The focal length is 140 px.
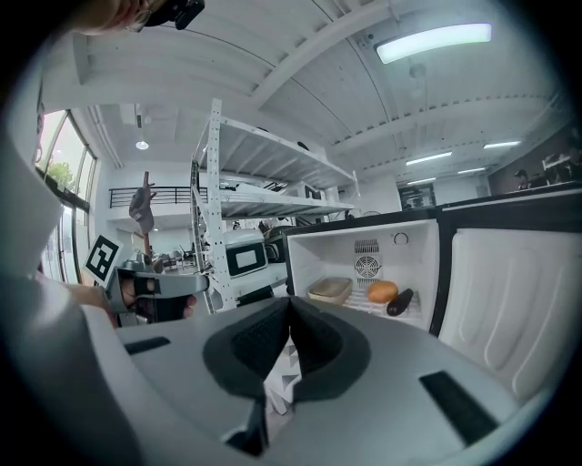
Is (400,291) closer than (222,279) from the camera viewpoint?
Yes

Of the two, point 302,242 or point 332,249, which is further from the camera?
point 332,249

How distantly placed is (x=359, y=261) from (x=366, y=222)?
25.6 centimetres

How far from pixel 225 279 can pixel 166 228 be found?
19.813 feet

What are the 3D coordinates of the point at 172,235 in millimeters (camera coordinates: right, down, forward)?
(-4767, 197, 4474)

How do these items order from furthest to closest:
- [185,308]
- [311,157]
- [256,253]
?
[311,157], [256,253], [185,308]

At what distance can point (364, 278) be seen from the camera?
46.2 cm

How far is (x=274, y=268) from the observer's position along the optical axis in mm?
811

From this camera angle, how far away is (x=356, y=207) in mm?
1763

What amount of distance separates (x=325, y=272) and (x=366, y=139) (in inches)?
109.16

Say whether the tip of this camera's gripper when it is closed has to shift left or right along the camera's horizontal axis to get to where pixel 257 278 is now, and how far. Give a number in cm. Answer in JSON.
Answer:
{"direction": "left", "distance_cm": 16.0}

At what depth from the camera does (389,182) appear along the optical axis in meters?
3.956

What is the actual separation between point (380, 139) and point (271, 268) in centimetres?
324.9

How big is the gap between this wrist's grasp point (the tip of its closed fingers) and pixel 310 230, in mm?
275

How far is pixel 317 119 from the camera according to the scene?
178.5 cm

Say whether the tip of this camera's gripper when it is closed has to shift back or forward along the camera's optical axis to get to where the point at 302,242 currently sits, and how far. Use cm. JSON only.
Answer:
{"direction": "forward", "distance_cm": 35.7}

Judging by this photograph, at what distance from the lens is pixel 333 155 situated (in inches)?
104.83

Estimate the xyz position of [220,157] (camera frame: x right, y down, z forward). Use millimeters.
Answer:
(-531, -544, 892)

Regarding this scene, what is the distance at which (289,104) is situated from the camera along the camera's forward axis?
144.1cm

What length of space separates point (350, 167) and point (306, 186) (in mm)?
3083

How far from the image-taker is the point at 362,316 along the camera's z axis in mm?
70

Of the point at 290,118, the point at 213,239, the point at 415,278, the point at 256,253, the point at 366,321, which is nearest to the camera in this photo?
the point at 366,321

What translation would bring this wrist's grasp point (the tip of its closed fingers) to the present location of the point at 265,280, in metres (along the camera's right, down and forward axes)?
(-0.124, 0.199, 0.547)

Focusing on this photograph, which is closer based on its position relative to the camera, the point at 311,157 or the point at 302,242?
the point at 302,242

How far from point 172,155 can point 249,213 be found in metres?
4.084

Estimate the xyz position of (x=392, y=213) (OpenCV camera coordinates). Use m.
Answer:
(0.203, -0.034, 0.238)

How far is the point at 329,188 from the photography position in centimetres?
221.7
